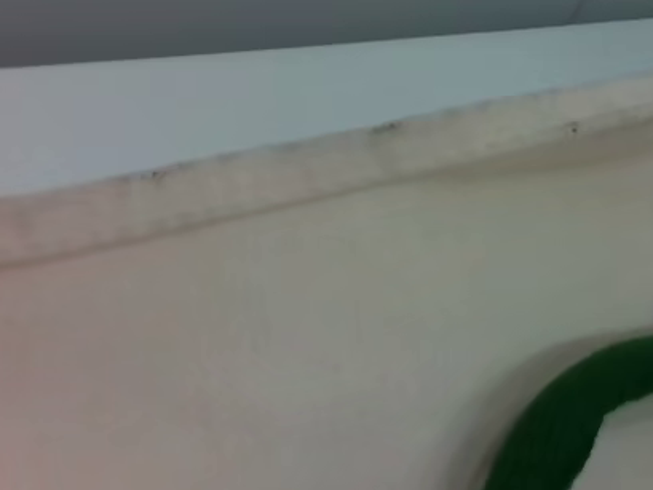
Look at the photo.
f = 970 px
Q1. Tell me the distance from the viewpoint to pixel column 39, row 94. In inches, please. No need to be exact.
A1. 12 in from the camera.

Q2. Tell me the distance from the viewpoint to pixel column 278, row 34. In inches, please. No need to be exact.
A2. 15 in from the camera.

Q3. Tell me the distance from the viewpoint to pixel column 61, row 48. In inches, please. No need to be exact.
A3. 14 in from the camera.

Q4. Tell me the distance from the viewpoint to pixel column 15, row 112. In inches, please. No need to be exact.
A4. 12 in from the camera.

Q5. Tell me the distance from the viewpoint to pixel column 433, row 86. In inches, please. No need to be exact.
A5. 13 in from the camera.

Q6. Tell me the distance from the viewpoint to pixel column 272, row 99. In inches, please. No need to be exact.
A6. 13 in from the camera.

